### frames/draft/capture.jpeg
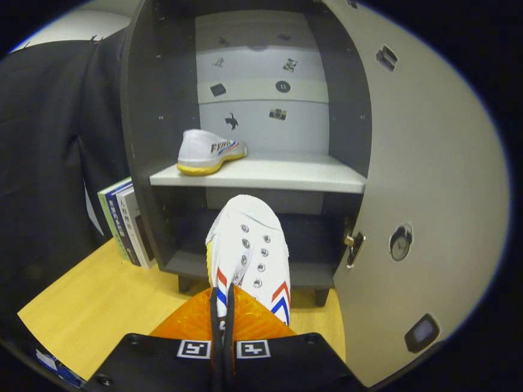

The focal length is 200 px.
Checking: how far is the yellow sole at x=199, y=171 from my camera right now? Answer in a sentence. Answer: It's 10.3 in away.
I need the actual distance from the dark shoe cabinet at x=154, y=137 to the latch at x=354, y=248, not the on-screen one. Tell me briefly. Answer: Around 14.6 in, point to point.
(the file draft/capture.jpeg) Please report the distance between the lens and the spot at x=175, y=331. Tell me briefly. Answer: Somewhere near 2.7 in.
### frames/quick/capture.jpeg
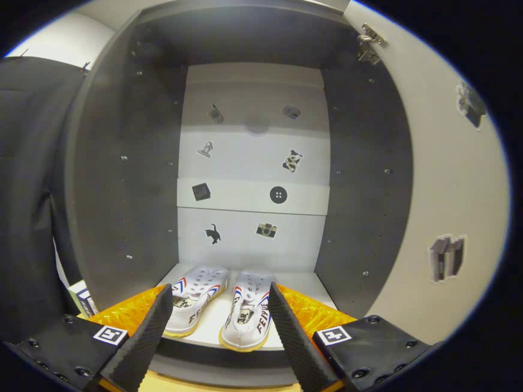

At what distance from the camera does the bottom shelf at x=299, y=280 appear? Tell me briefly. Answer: 15.5 in, roughly.
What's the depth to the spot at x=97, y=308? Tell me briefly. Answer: 5.4 in or so.
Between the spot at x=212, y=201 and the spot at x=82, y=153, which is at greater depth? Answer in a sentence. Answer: The spot at x=212, y=201 is the farther one.
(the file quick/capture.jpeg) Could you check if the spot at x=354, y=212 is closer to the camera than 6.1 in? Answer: No
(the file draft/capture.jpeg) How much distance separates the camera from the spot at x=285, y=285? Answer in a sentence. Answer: It's 5.9 in away.
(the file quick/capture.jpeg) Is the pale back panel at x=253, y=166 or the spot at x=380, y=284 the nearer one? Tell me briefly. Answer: Going with the spot at x=380, y=284.
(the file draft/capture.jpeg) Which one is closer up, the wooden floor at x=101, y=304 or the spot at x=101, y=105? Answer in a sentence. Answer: The wooden floor at x=101, y=304 is nearer the lens.
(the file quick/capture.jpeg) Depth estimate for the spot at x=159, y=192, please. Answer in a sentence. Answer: That's 12.9 in.
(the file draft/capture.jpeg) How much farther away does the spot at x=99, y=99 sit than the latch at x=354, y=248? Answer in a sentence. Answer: The spot at x=99, y=99 is farther by 11.4 in.
